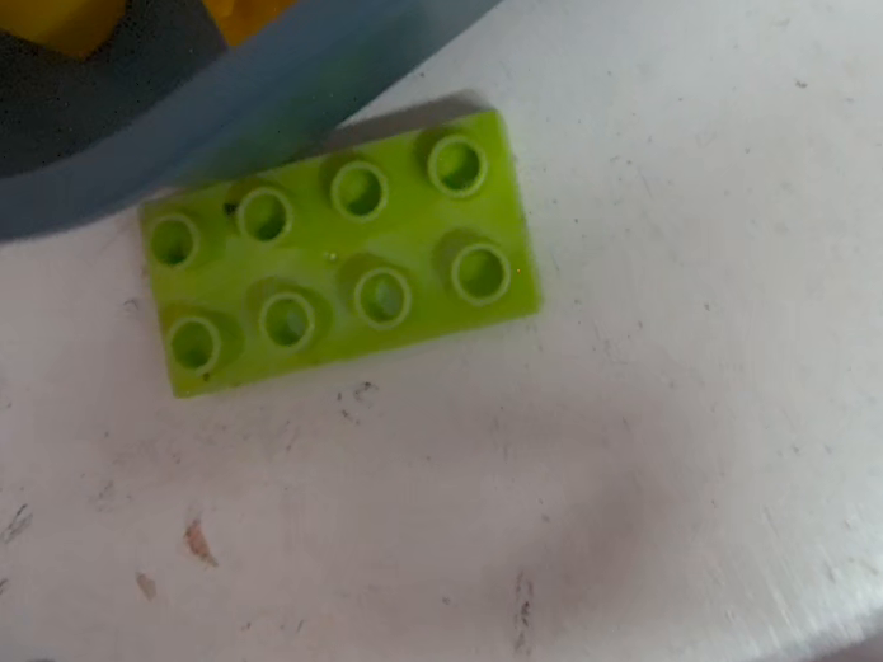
How wide is the lime green brick at pixel (366, 252), so I know how far to open the claw? Give it in millimetres. Format: JSON
=> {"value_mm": 31}
how long the lime green brick at pixel (366, 252) is? Give it in millimetres. Format: JSON
=> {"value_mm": 62}
